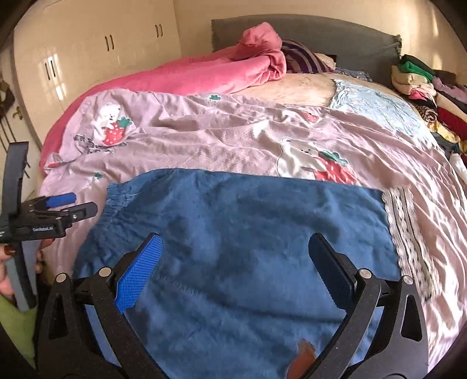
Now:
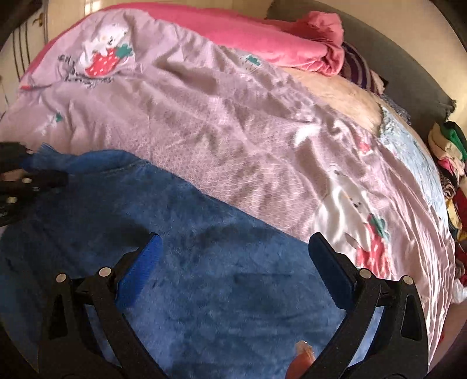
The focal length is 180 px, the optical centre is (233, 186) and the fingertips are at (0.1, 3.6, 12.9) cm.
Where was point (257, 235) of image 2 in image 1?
[243, 179]
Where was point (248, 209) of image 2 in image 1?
[236, 173]
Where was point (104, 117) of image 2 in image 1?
[139, 162]
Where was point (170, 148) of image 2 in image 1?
[186, 162]
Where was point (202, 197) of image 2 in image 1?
[210, 172]
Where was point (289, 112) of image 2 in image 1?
[246, 121]
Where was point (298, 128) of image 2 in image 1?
[253, 126]
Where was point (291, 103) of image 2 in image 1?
[249, 115]
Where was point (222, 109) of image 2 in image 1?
[206, 136]
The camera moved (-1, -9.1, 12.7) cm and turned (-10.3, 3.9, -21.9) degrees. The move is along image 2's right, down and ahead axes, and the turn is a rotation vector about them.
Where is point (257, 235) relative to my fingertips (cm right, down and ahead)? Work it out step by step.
In image 1: (243, 179)
Lens distortion: small
With the camera's turn undone = (243, 179) rotated by (10.3, -3.9, 21.9) degrees = (239, 149)
Parallax in y = 149 - 235 = -86 px
Pixels from centre = 149 - 186 = -37 px
Depth = (focal length * move down - pixels from centre * move ahead) / parallax = (180 * (-9.1) - (-37) * 12.7) / (-86) = (-1638 - (-469.9)) / (-86) = -1168.1 / (-86) = 13.6 cm
Right of the camera ~ 1.9 cm
Down from the camera ~ 3.9 cm
Offset = (right, down, depth) - fingertips = (1.9, 3.9, 13.6) - (0.1, 3.6, 12.9) = (1.8, 0.3, 0.7) cm
Between the fingers? maybe
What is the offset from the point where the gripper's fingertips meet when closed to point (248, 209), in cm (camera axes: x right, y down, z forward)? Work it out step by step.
In image 1: (236, 173)
Lens distortion: small
With the camera's turn undone = (236, 173) rotated by (10.3, -3.9, 21.9) degrees = (235, 140)
Parallax in y = 140 - 209 = -69 px
Pixels from centre = 140 - 186 = -46 px
Depth = (focal length * move down - pixels from centre * move ahead) / parallax = (180 * (-9.1) - (-46) * 12.7) / (-69) = (-1638 - (-584.2)) / (-69) = -1053.8 / (-69) = 15.3 cm
Right of the camera = (x - centre x) * depth / focal length = (248 - 233) * 15.3 / 180 = 1.3 cm
Down from the camera = (y - centre y) * depth / focal length = (209 - 186) * 15.3 / 180 = 2.0 cm
Offset = (right, down, depth) - fingertips = (1.3, 2.0, 15.3) - (0.1, 3.6, 12.9) = (1.2, -1.6, 2.4) cm
Between the fingers? no
